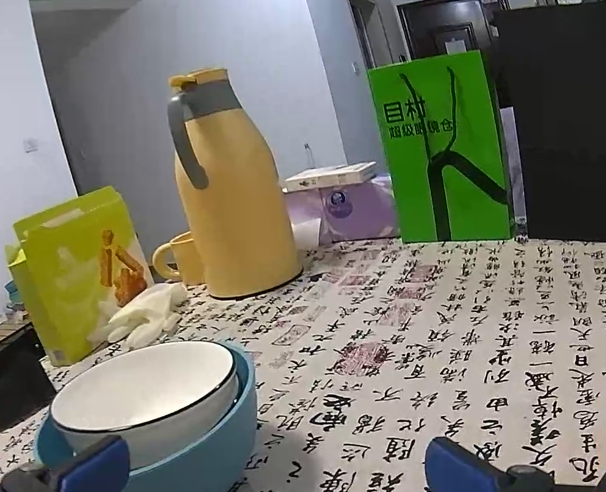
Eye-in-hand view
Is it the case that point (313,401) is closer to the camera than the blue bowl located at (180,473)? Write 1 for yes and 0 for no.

0

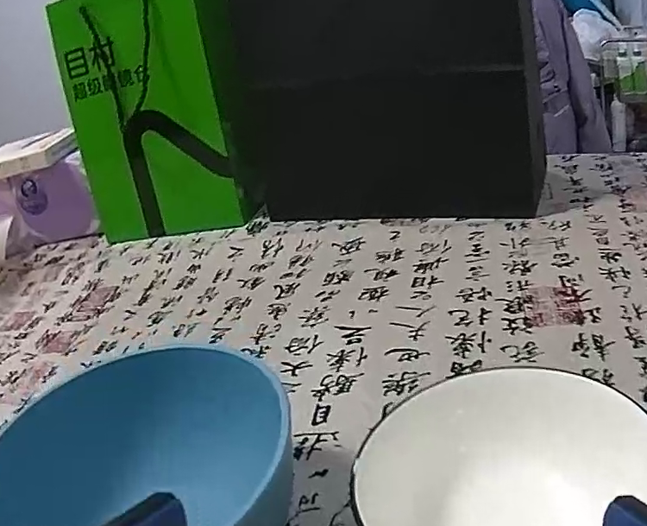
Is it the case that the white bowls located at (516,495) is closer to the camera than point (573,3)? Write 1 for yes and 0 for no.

1

